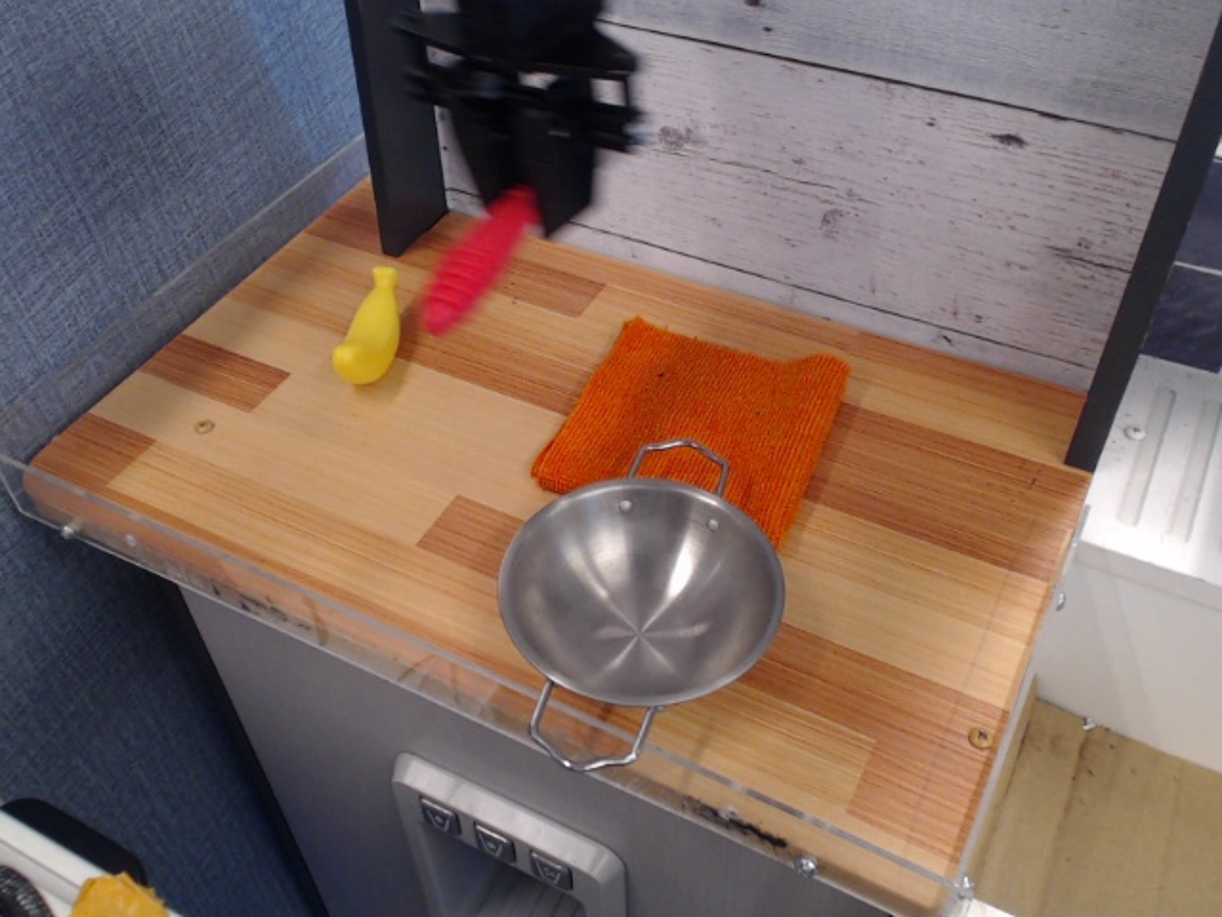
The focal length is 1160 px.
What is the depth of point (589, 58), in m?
0.363
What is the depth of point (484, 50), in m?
0.376
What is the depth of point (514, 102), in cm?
39.1
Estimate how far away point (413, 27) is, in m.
0.401
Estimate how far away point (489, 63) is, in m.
0.375
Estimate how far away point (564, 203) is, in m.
0.410
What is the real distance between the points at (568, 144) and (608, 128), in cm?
2.0
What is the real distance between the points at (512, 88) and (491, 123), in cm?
1.6
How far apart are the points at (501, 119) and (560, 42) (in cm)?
3.8
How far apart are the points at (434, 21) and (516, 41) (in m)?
0.051
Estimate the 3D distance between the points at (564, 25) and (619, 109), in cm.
4.0
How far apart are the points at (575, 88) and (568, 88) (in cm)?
0.4
